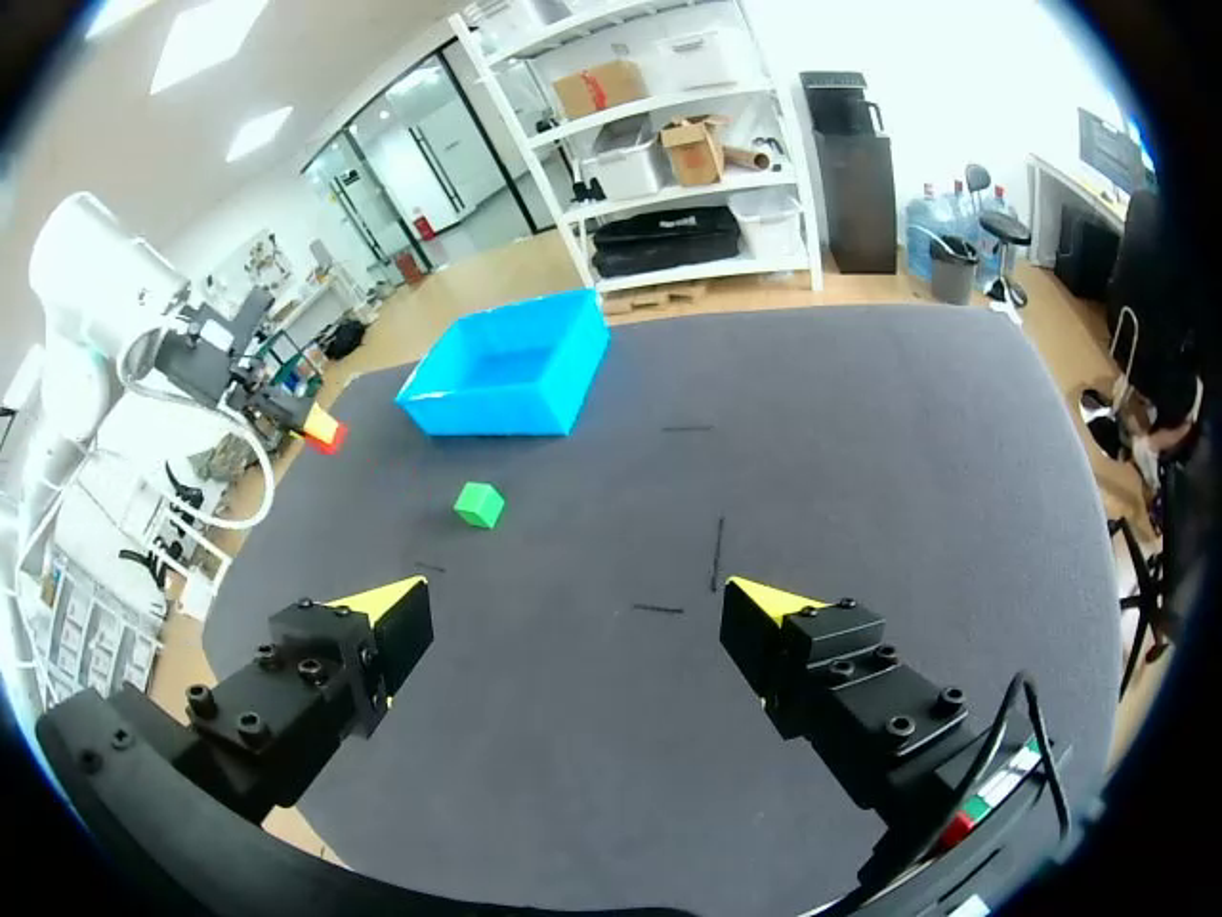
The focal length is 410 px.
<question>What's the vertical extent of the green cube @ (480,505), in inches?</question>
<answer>1.1 in</answer>
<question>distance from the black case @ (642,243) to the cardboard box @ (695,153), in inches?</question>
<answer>22.9 in</answer>
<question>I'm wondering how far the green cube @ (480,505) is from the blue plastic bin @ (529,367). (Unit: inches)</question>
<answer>9.0 in</answer>
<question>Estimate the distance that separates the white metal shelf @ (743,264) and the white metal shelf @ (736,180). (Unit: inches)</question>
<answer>16.5 in</answer>
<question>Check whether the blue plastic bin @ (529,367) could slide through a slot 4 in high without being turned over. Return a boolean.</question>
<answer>true</answer>
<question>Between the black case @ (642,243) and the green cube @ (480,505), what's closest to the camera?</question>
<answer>the green cube</answer>
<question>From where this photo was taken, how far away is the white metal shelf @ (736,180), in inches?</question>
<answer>49.6 in</answer>
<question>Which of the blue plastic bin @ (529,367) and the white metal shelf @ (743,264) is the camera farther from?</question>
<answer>the white metal shelf</answer>
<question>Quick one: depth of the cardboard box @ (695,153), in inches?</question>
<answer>47.7 in</answer>
